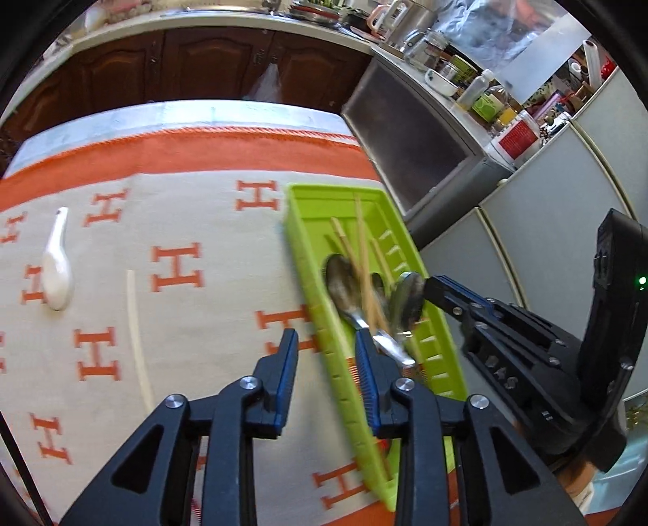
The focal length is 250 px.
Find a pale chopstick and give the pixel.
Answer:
(136, 336)

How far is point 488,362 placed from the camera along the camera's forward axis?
0.090 metres

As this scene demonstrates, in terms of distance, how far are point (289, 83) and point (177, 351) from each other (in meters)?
0.951

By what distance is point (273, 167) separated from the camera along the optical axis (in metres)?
0.284

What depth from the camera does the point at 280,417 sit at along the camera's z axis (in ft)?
0.216

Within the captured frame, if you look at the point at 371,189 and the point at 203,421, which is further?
the point at 371,189

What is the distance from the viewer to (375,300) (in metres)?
0.223

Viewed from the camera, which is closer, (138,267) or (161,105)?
(138,267)

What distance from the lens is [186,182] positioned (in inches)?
9.00

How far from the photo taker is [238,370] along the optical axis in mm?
178

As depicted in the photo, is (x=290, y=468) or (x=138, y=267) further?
(x=138, y=267)

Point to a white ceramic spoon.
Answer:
(57,267)

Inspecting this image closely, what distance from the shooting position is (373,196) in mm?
270

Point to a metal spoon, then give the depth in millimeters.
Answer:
[407,300], 211 millimeters

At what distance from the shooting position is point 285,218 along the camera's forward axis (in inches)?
9.36

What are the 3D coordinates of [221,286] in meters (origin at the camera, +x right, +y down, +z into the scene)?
(-0.087, 0.010, 0.201)

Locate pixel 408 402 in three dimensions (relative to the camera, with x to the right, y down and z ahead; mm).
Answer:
(29, 43, 72)

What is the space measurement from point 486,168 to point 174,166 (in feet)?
1.999

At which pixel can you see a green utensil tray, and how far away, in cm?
(308, 202), 24.3 cm

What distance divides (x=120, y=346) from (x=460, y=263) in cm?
65.9

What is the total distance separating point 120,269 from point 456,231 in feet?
2.150
